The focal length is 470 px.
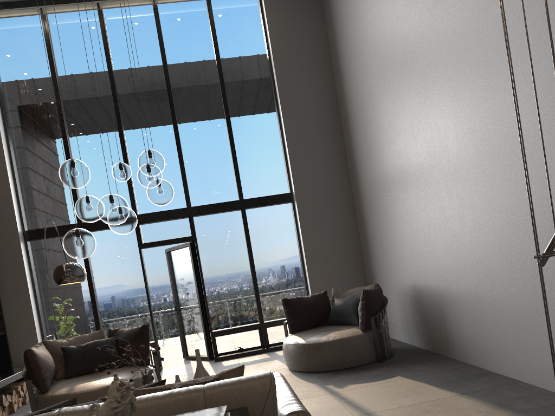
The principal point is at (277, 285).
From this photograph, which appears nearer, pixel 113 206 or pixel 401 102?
pixel 113 206

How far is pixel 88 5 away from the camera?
7.38 meters

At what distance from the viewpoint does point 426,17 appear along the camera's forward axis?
4625mm

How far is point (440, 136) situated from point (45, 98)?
240 inches

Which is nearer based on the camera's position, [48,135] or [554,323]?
[554,323]

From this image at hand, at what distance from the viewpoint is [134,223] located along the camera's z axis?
3.91 meters

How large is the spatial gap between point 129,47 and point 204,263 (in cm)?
365

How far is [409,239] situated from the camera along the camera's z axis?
5887 mm

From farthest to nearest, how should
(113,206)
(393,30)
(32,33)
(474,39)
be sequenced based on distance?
(32,33) > (393,30) > (474,39) > (113,206)

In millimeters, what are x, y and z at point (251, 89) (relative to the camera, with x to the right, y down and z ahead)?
(-426, -3240, 7855)

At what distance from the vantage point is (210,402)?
2.12 meters

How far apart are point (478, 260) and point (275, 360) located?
3367 mm

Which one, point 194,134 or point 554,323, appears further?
point 194,134

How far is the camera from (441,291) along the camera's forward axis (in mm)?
5268

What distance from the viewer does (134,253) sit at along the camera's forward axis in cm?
764

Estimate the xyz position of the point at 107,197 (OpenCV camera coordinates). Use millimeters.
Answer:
(-1279, -655, 3559)

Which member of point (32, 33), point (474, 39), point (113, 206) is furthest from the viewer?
point (32, 33)

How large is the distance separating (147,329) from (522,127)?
4457 millimetres

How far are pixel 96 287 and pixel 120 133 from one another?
2.48 m

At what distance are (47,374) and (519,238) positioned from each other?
15.8 ft

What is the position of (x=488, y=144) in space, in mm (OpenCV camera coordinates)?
(1770, -1184, 3987)

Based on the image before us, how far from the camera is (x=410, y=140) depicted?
5.40 metres

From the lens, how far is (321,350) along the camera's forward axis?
18.2ft
